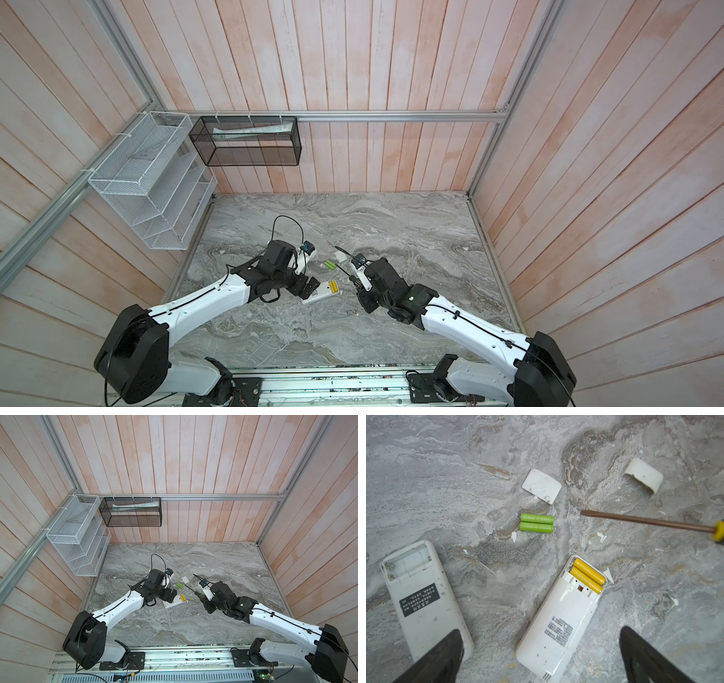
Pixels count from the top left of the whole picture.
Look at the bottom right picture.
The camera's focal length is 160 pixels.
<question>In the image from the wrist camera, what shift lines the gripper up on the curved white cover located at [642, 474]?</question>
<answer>Move 6.0 inches right and 2.8 inches up to align with the curved white cover located at [642, 474].</answer>
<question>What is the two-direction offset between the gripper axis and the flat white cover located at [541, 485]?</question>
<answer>The move is 0.2 inches right and 2.3 inches up.</answer>
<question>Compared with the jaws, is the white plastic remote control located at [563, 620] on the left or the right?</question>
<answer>Right for the white plastic remote control located at [563, 620].</answer>
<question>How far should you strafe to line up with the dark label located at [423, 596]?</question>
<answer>Around 4.8 inches left.</answer>
